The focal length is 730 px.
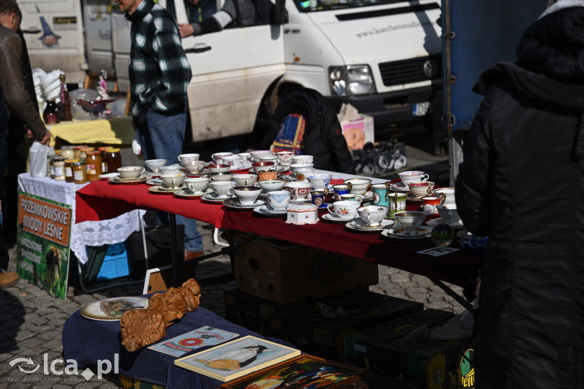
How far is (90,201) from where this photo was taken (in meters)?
4.77

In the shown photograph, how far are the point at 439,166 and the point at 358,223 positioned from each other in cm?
661

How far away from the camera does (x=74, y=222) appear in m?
5.05

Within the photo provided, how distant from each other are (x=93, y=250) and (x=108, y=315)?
72.2 inches

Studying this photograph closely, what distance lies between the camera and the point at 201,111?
8.88 metres

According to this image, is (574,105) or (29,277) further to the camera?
(29,277)

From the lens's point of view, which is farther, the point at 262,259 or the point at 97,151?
the point at 97,151

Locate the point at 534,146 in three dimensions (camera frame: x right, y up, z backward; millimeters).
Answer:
(765, 151, -2293)

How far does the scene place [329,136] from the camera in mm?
5898

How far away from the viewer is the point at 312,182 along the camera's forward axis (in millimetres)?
3814

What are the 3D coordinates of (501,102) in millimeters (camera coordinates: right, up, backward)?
(660, 291, -2291)

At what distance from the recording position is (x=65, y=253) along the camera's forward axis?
5.46m

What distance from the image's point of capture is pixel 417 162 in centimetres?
981

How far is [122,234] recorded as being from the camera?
5.65 m

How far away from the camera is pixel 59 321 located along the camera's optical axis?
5.14 metres

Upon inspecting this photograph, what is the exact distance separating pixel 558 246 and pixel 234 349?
5.53 ft

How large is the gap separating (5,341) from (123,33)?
24.6ft

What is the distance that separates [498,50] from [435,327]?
3.38 metres

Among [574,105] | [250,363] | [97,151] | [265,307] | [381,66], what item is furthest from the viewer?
[381,66]

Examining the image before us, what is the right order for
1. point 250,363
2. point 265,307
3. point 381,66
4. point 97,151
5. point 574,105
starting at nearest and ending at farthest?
point 574,105
point 250,363
point 265,307
point 97,151
point 381,66

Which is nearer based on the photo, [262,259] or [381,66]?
[262,259]

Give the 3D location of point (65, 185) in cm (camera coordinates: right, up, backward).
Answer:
(-171, 7, -548)

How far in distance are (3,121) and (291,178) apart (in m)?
1.60
